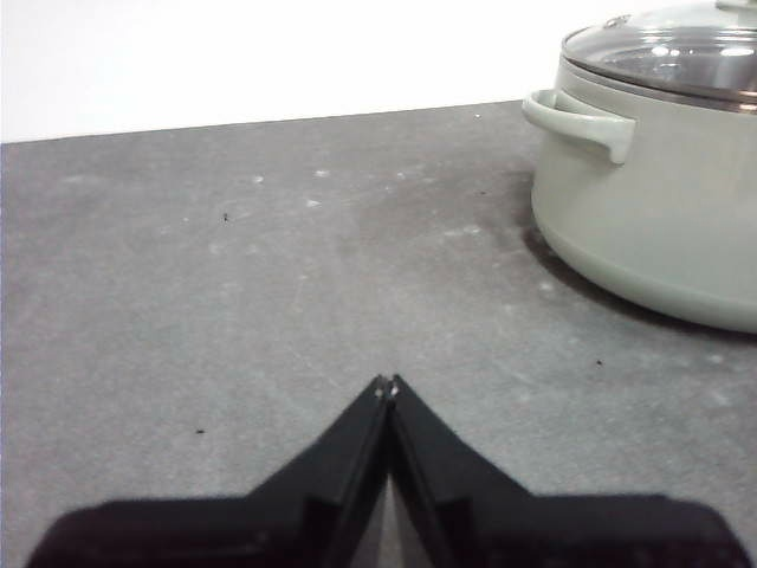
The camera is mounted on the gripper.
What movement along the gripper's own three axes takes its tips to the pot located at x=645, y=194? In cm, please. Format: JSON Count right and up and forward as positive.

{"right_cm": 13.8, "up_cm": 1.6, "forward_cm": 17.3}

